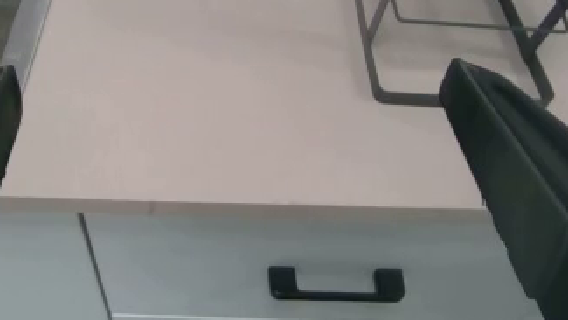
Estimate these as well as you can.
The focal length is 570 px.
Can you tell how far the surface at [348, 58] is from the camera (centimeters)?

About 44.0 cm.

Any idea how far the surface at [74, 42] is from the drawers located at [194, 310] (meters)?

About 0.261 m.

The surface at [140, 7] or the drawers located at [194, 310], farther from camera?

Looks like the drawers located at [194, 310].

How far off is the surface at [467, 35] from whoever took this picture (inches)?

That's 18.4 in.

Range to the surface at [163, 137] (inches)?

Somewhere near 14.6 in.

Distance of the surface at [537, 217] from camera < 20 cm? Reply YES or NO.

YES.

